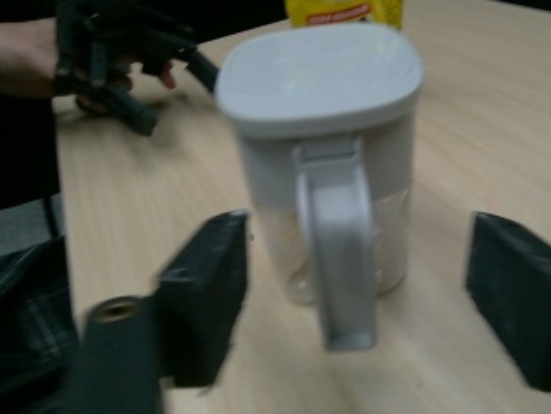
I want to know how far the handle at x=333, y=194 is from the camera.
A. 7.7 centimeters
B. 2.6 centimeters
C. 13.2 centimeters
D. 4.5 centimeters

C

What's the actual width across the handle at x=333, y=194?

2.1 centimeters

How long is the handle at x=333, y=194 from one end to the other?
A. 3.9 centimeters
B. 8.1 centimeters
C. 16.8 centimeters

B

